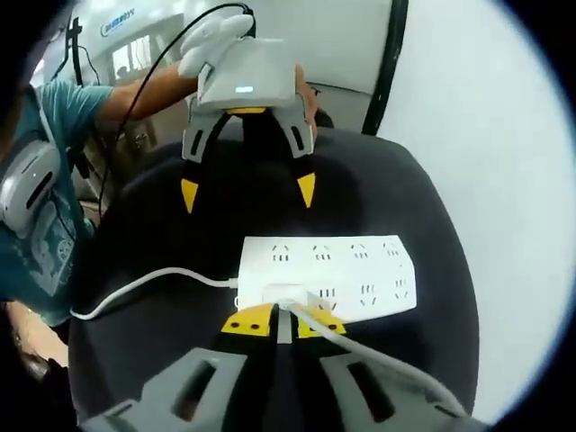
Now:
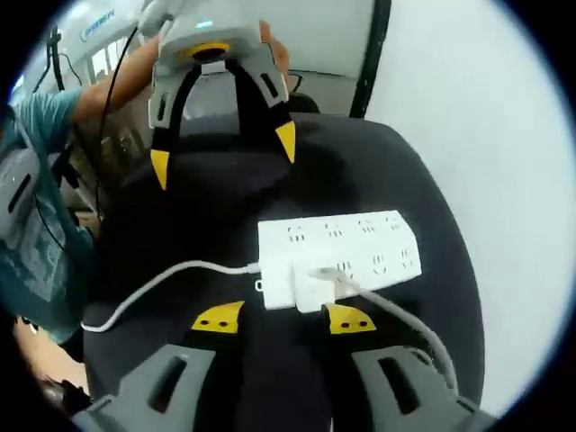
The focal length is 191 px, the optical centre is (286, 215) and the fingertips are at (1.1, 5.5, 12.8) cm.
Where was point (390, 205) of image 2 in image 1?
[391, 229]
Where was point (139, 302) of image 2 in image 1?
[123, 298]
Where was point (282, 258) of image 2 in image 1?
[261, 278]
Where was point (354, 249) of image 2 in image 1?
[341, 276]
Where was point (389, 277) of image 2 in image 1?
[378, 309]
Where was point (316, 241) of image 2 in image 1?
[300, 263]
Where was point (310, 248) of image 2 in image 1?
[293, 271]
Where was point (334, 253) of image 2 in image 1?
[318, 278]
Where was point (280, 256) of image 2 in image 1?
[259, 275]
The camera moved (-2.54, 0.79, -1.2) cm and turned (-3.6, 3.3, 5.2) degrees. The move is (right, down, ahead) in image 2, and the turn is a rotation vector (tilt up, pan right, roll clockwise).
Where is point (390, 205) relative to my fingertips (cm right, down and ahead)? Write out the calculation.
In image 1: (391, 229)
Lens distortion: noticeable, but triangulation still works here
Corrected for the turn = (391, 229) rotated by (3.6, -3.3, -5.2) degrees = (377, 208)
Shift in x = 377 - 390 = -13 px
Pixels from centre = 377 - 286 = 91 px
Depth = (focal length * move right - pixels from centre * move ahead) / shift = (191 * (-2.54) - 91 * (-1.2)) / (-13) = (-485.14 - (-109.2)) / (-13) = -375.94 / (-13) = 28.9 cm
Right of the camera ≈ 17.5 cm
Down from the camera ≈ -1.7 cm
From the fingertips = (right, down, depth) - fingertips = (17.5, -1.7, 28.9) - (1.1, 5.5, 12.8) = (16.4, -7.2, 16.1) cm
Between the fingers? no
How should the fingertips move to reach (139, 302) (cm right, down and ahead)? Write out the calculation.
In image 1: (123, 298)
Lens distortion: too large to triangulate
Depth ≈ 17.2 cm
Right of the camera ≈ -19.0 cm
Down from the camera ≈ 11.3 cm
From the fingertips = (right, down, depth) - fingertips = (-19.0, 11.3, 17.2) - (1.1, 5.5, 12.8) = (-20.1, 5.8, 4.4) cm
Between the fingers? no
